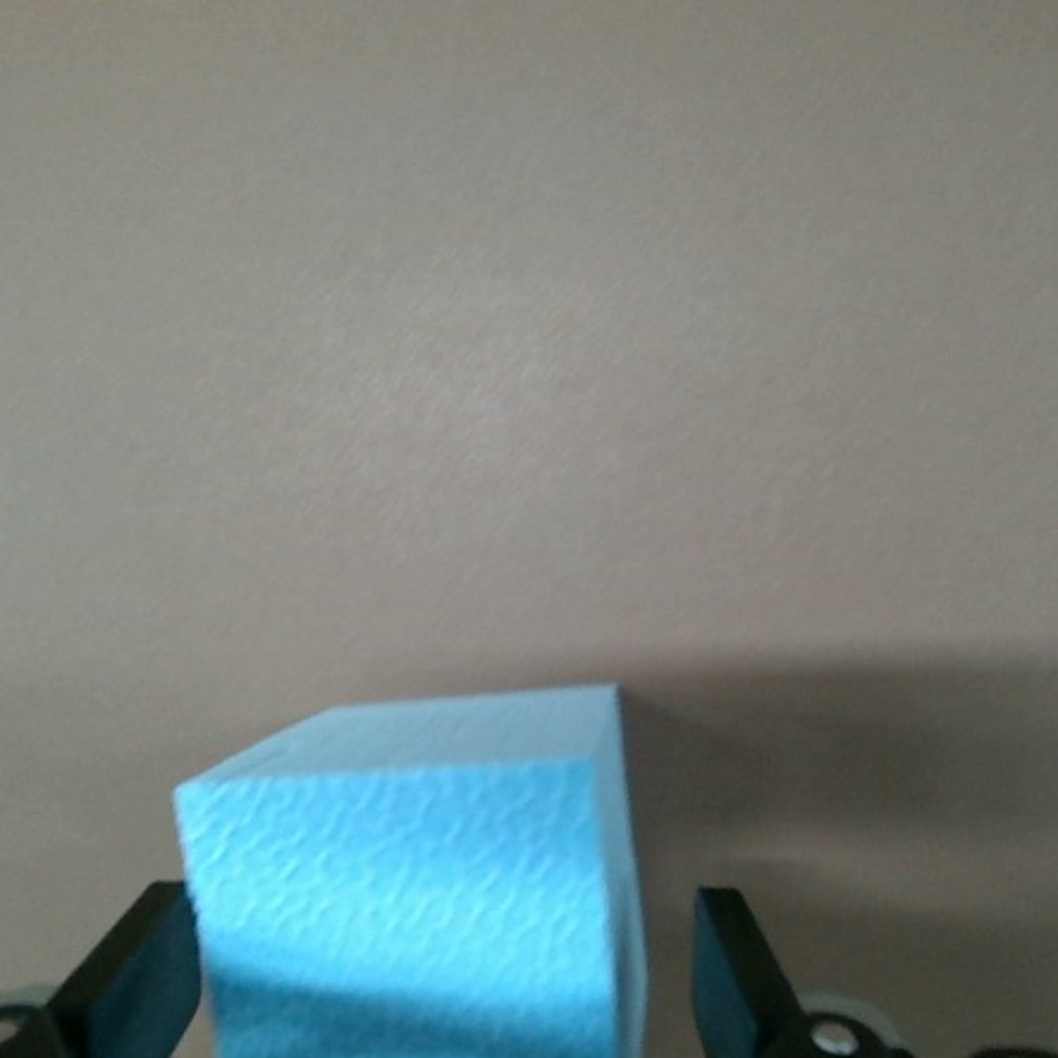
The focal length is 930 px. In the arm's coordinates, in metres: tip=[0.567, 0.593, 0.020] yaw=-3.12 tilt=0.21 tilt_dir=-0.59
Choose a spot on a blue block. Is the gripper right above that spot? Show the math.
Blue block: at (409, 870)
Going straight down, the gripper lands at: (453, 913)
Error right in the image ~ 0.001 m
Error up in the image ~ 0.018 m
Image right, in the arm's axes = (cos(yaw), sin(yaw)) = (cos(-3.12), sin(-3.12)) = (-1.000, -0.022)
Image up, in the arm's axes = (-sin(yaw), cos(yaw)) = (0.022, -1.000)
Move = error right * image right + error up * image up = 0.001 * (-1.000, -0.022) + 0.018 * (0.022, -1.000) = (-0.001, -0.018) m
New position = tip + move = (0.567, 0.593) + (-0.001, -0.018) = (0.566, 0.575) m
Length of the move = sqrt((-0.001)**2 + (-0.018)**2) = 0.018 m
Lined up (within 0.02 m)? 0.018 < 0.02, so yes
